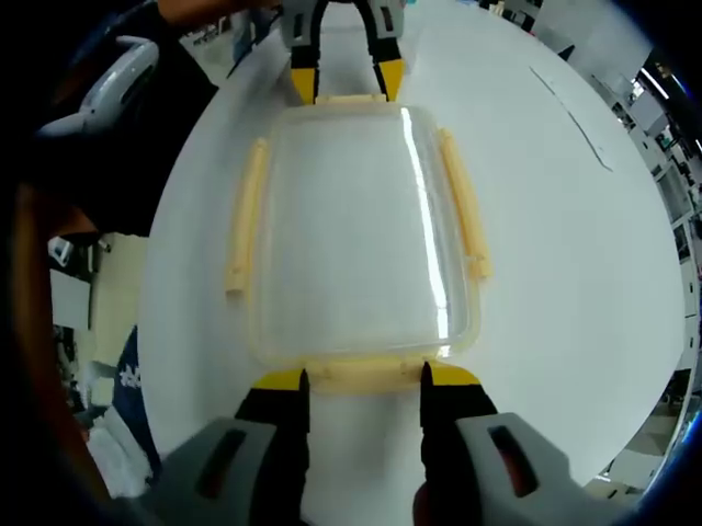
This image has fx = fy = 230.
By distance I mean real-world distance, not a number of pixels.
| line length the spot at pixel (373, 111) to the spot at pixel (189, 339) | 23 cm |
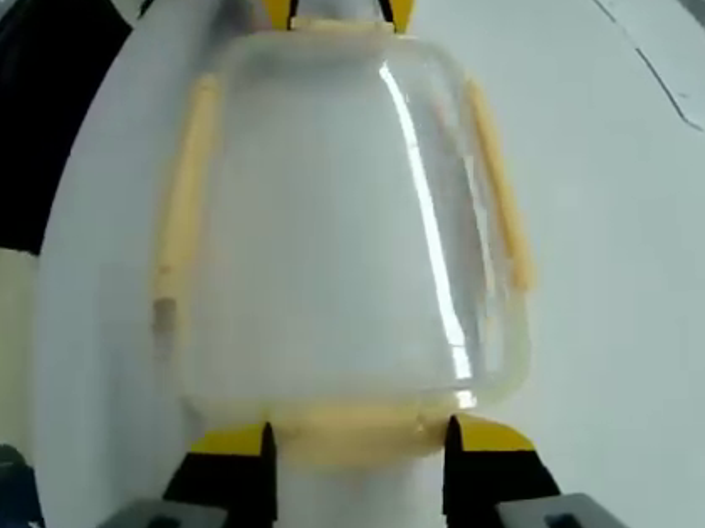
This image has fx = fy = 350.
| line length the spot at pixel (237, 314) to the spot at pixel (333, 295) | 5 cm |
